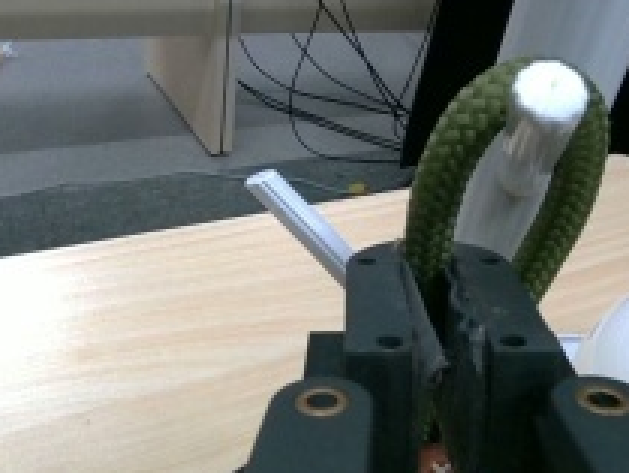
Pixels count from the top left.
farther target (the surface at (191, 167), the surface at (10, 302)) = surface at (191, 167)
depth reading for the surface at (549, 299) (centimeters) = 39.5
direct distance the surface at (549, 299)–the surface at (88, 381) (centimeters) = 26.5
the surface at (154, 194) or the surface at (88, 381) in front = surface at (88, 381)
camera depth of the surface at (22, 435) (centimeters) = 27.4
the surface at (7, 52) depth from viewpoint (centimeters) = 215.2
